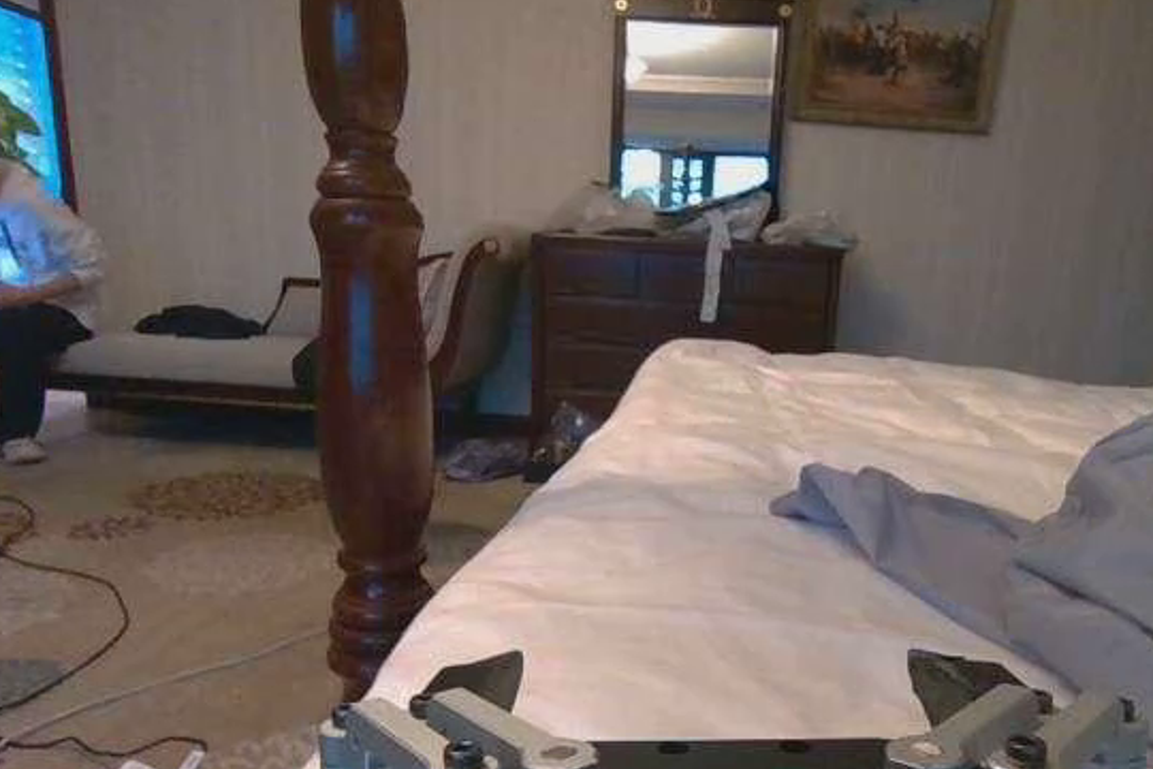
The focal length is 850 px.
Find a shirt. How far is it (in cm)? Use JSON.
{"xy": [39, 244], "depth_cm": 301.8}
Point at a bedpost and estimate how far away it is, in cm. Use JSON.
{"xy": [366, 223], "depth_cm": 67.1}
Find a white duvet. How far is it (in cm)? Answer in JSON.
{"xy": [671, 611], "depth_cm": 40.8}
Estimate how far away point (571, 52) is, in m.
3.432
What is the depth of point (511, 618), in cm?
39.1
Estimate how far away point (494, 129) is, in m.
3.518
